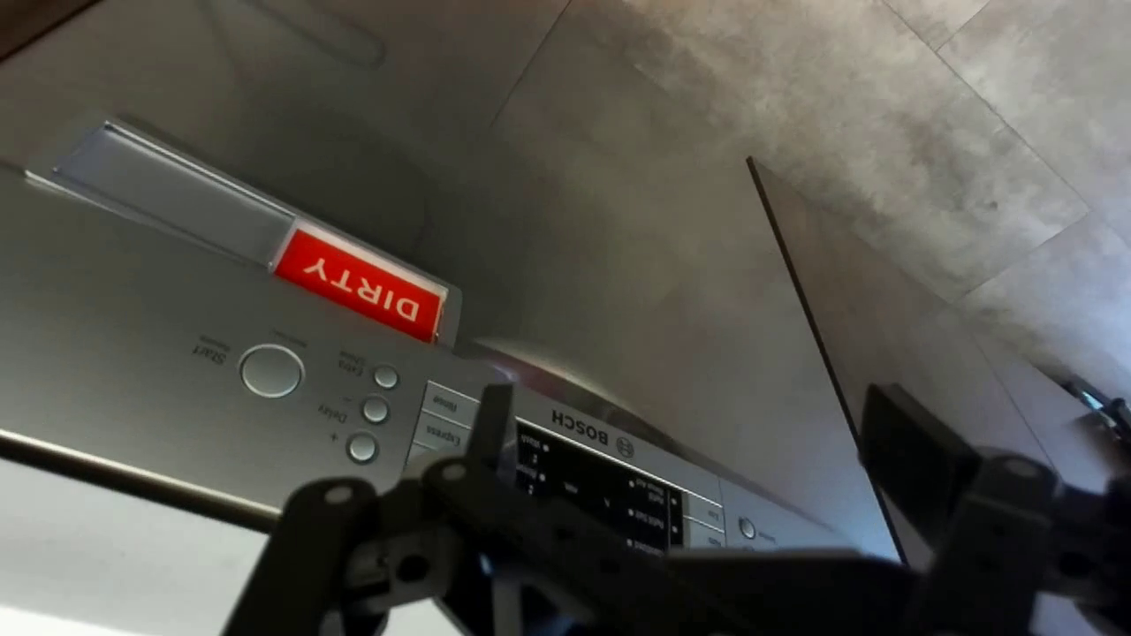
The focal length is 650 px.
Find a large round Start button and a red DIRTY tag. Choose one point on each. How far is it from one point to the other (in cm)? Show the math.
Large round Start button: pixel (273, 371), depth: about 24.8 cm
Red DIRTY tag: pixel (359, 282), depth: about 30.8 cm
Difference across the image: about 4.0 cm
Depth difference = 30.8 - 24.8 = 6.0 cm
Distance = sqrt(difference across the image^2 + depth difference^2) = sqrt(4.0^2 + 6.0^2) = 7.2 cm
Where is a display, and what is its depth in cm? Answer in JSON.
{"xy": [610, 485], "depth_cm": 31.5}
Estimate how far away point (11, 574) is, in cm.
18.0
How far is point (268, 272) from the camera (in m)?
0.276
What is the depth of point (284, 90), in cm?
37.2
